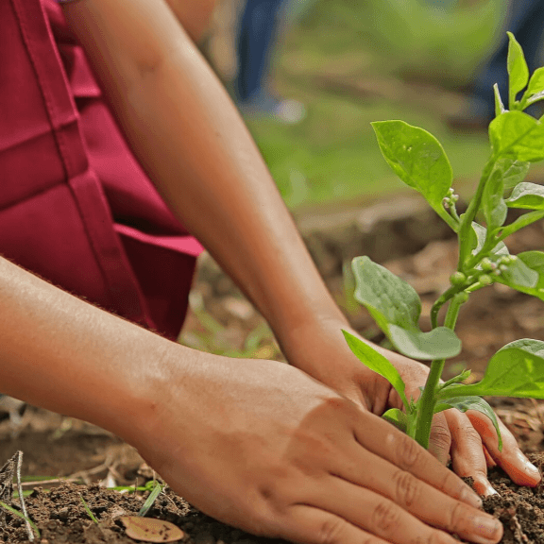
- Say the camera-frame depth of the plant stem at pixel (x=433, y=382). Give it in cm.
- 54.0 cm
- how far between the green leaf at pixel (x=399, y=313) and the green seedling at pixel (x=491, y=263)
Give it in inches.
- 1.7 in
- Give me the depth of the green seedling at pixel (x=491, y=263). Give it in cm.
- 50.4 cm
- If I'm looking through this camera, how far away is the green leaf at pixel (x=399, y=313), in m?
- 0.518 m
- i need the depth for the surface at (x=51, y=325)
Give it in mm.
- 538 mm
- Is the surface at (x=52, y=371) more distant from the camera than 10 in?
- yes
